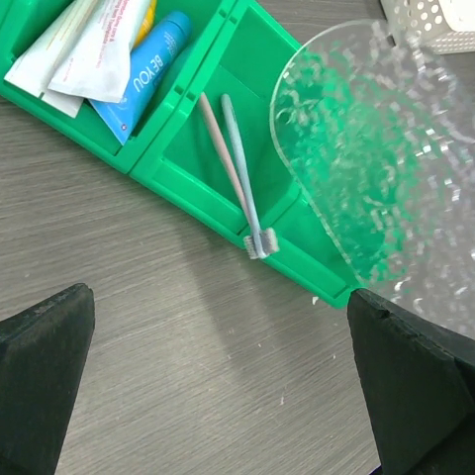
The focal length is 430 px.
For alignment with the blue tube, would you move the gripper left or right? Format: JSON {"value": "left"}
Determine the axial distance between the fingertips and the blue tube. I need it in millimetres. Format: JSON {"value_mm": 240}
